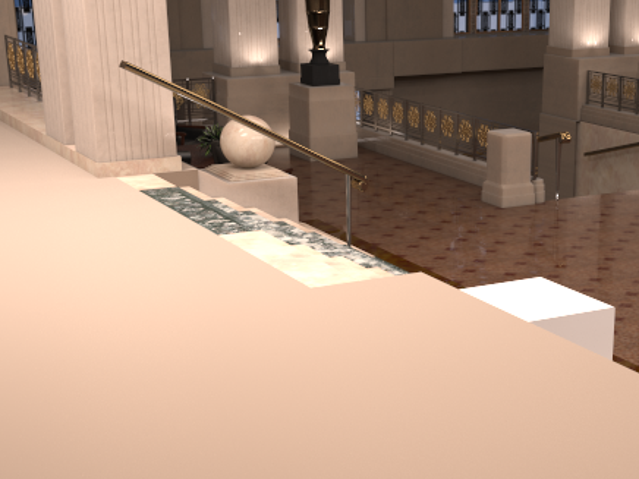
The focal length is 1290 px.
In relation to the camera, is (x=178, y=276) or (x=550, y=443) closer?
(x=550, y=443)

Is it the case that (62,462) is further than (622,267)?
No

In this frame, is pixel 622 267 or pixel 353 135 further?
pixel 353 135

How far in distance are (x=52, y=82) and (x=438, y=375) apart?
7158 mm

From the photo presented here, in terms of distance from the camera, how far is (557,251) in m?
12.6

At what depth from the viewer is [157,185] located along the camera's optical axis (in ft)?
36.3

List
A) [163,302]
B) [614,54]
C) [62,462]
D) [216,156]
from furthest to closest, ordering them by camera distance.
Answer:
[614,54] → [216,156] → [163,302] → [62,462]

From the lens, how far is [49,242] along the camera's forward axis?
9130mm

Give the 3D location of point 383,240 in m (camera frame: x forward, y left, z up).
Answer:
(13.13, -0.65, -0.02)

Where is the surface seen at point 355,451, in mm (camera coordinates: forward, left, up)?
(5359, -147, -887)

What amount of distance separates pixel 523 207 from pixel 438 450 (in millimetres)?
9495

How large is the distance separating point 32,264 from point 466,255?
5.10 m

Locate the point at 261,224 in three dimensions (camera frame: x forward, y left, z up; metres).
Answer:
(10.18, 0.44, 0.10)

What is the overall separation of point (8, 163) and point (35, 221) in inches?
100

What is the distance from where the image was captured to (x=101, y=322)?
726cm

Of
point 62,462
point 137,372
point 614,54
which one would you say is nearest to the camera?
point 62,462

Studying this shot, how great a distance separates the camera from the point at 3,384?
6.31 m

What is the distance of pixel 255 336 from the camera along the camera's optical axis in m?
6.95

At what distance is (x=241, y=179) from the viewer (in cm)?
1199

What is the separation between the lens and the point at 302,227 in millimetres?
11757

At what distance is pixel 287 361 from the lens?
6.54 m

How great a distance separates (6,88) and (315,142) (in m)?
3.91

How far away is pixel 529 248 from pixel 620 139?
7.80 meters
